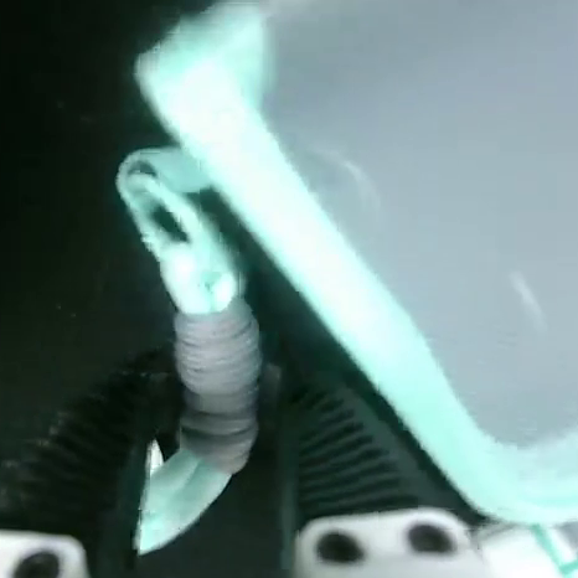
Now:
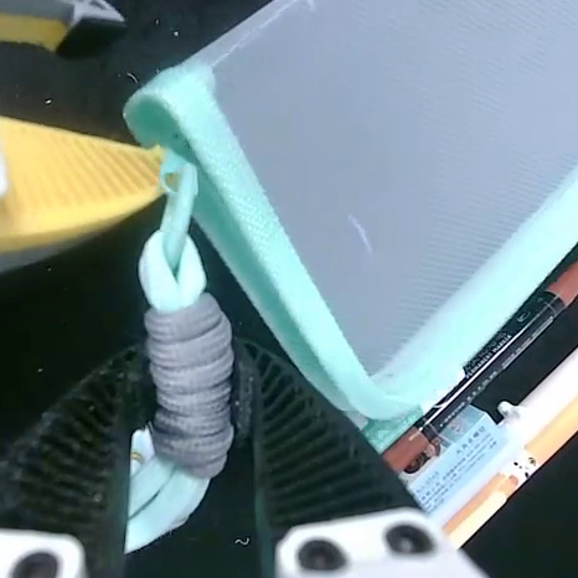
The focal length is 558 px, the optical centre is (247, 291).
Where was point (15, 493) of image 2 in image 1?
on the gripper
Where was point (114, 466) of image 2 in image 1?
on the gripper
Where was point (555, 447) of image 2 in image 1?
out of view
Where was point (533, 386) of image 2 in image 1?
out of view
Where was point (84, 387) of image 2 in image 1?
on the gripper
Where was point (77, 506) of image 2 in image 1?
on the gripper
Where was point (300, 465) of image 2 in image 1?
on the gripper
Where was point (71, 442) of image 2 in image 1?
on the gripper
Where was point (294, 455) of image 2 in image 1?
on the gripper
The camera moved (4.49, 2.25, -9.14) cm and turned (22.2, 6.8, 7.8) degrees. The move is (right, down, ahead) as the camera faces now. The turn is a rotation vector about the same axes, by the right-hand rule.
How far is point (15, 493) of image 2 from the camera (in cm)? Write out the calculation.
Same point in image 1: it moves with the camera, so can't triangulate
Estimated depth ≈ 8.6 cm
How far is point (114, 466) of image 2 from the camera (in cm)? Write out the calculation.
Same point in image 1: it moves with the camera, so can't triangulate
Estimated depth ≈ 9.6 cm
